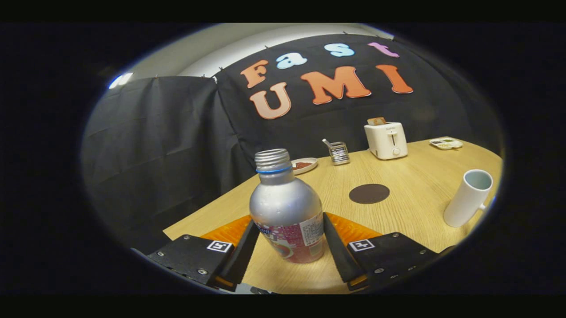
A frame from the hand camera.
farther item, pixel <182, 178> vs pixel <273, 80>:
pixel <273, 80>
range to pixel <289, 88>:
93.9 cm
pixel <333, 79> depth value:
76.5 cm
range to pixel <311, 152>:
107.3 cm
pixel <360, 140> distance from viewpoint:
84.6 cm
